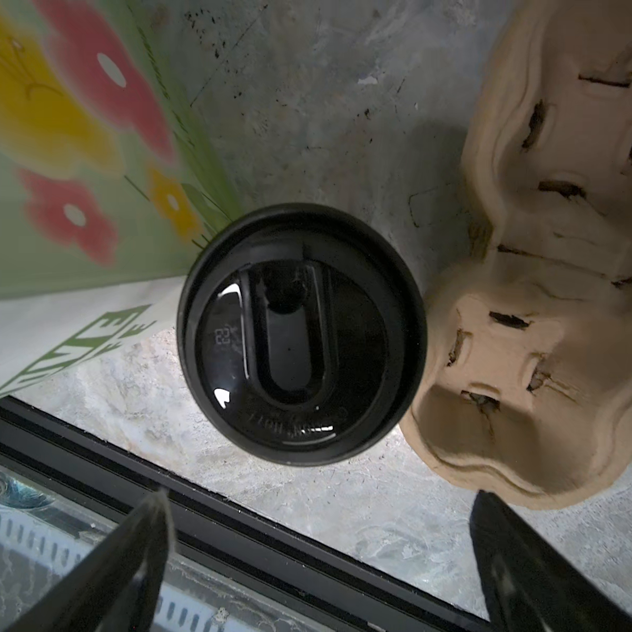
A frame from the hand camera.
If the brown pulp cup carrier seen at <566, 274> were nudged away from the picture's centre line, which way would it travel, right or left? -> Right.
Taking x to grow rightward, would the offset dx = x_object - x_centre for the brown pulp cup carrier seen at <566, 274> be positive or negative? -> Positive.
